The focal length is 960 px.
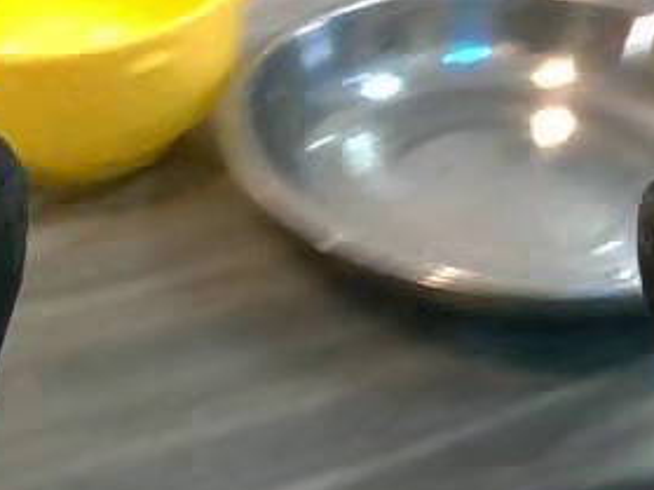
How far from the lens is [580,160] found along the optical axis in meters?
0.286

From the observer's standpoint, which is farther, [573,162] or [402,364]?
[573,162]

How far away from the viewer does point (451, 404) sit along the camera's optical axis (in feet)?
0.725

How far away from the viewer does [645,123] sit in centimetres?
29.2

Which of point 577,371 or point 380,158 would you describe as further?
point 380,158

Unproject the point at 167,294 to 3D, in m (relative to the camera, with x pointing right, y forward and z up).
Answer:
(-0.042, 0.247, -0.012)

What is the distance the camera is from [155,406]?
21.9cm

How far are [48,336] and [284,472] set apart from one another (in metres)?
0.072

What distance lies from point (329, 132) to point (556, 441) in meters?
0.117

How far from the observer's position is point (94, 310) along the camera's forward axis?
0.243 meters

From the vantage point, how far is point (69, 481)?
203mm

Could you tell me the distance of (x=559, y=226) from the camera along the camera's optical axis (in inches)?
10.44

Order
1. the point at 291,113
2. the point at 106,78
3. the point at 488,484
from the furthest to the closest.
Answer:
the point at 291,113 → the point at 106,78 → the point at 488,484

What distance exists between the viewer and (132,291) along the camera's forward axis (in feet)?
0.814

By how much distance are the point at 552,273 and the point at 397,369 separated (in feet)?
0.172

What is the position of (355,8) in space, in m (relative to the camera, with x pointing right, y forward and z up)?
(0.009, 0.304, 0.078)

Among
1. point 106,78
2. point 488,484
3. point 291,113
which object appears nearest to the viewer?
point 488,484

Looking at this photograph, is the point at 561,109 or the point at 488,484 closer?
the point at 488,484

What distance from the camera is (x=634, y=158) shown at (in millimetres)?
283

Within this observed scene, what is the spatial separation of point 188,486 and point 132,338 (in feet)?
0.151

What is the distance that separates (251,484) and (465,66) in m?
0.164

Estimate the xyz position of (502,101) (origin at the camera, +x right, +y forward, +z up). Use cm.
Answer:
(5.6, 30.3, 4.6)

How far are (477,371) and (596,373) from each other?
2.7 cm
